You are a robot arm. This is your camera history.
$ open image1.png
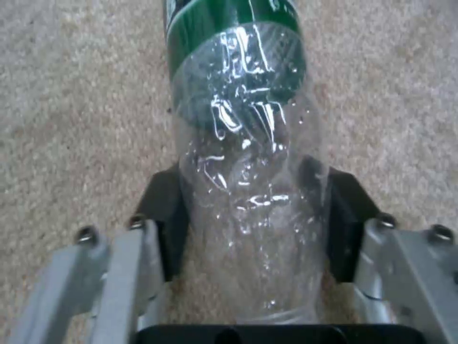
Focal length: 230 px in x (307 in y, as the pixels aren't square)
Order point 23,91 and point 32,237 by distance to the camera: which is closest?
point 32,237
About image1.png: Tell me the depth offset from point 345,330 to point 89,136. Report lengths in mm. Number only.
95
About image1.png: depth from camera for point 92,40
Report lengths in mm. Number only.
171
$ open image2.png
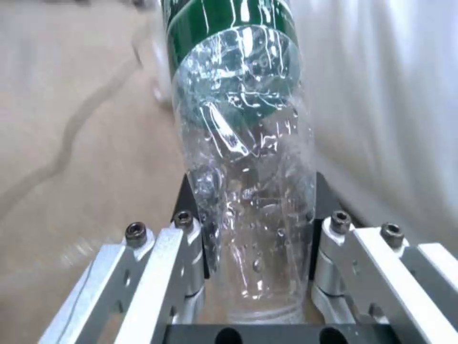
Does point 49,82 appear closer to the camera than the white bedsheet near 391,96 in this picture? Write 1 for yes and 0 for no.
0
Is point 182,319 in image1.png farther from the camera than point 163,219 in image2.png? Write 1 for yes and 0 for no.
0
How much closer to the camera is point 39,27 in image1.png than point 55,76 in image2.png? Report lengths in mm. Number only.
852
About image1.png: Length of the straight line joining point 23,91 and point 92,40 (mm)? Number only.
52
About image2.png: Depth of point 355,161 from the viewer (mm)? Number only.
348
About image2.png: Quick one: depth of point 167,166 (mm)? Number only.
764
